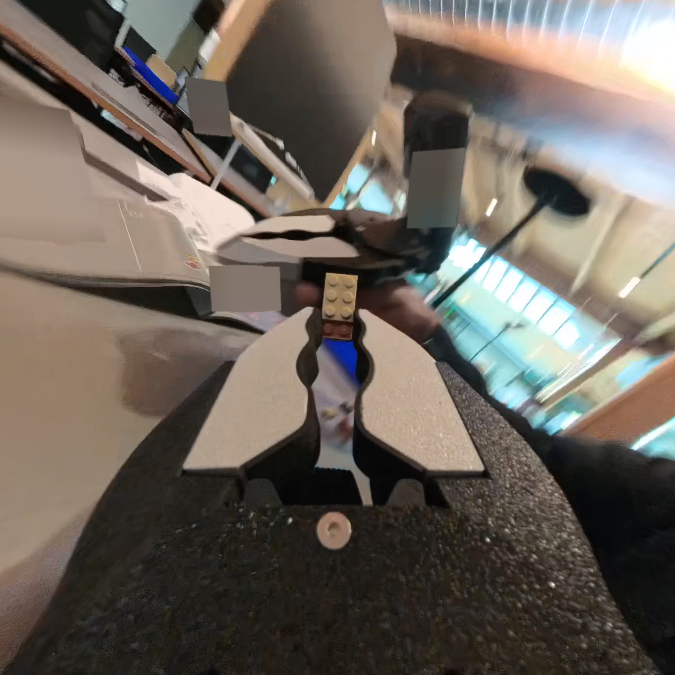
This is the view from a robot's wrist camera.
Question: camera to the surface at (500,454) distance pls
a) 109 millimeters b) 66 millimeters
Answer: b) 66 millimeters

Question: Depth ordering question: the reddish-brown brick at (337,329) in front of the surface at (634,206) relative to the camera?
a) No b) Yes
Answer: b) Yes

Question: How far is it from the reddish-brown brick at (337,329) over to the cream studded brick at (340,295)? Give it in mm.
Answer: 17 millimeters

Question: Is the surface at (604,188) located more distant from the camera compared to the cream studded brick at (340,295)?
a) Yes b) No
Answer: a) Yes

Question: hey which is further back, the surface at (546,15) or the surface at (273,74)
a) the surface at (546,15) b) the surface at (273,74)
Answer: a) the surface at (546,15)

